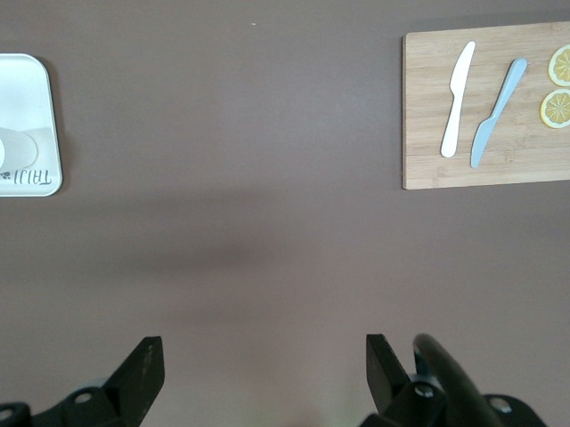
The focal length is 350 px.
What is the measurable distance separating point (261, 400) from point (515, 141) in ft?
2.090

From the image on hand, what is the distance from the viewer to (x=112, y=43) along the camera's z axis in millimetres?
528

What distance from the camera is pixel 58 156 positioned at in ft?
1.829

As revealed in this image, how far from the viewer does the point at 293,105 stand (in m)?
0.548

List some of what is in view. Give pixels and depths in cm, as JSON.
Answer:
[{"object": "board", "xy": [517, 147], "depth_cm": 55.0}]

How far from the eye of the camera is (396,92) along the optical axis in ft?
1.785

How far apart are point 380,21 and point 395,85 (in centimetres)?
9.8

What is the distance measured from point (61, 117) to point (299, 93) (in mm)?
385

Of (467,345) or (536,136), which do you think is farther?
(467,345)

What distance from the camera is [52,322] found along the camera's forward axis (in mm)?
620

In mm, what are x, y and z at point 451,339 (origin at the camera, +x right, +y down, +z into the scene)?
(303, 229, 628)

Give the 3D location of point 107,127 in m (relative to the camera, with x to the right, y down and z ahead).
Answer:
(-0.290, -0.141, 0.553)

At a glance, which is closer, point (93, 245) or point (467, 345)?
point (93, 245)

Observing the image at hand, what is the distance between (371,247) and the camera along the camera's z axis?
59.4cm

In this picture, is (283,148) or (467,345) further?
(467,345)

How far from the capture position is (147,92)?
543mm

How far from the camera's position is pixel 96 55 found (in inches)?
20.95

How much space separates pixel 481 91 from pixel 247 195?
405 millimetres
